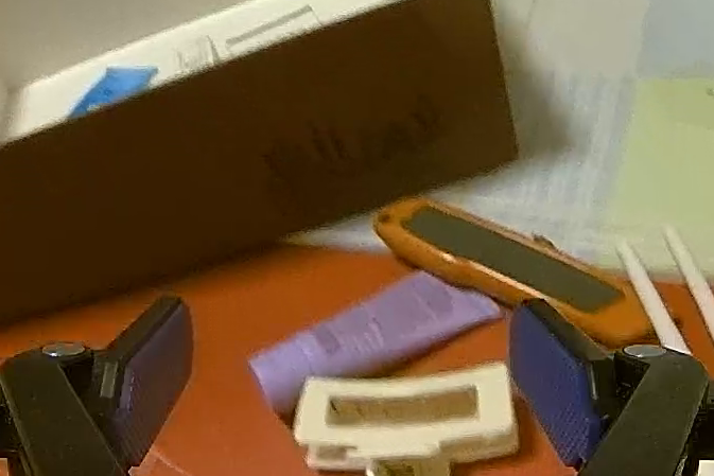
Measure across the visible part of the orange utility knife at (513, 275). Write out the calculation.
Real size: about 3.3 cm
Endpoints: (502, 303), (529, 236)
Apparent size = sqrt((529 - 502)^2 + (303 - 236)^2) = 72 px
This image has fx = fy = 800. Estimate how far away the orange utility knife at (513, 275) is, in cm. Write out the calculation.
Depth = focal length * real size / apparent size = 800 * 3.3 / 72 = 36.7 cm
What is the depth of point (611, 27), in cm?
46.8
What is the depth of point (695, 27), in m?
0.45
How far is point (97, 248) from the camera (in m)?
0.39
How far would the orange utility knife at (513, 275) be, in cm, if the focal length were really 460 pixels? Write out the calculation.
Depth = focal length * real size / apparent size = 460 * 3.3 / 72 = 21.1 cm
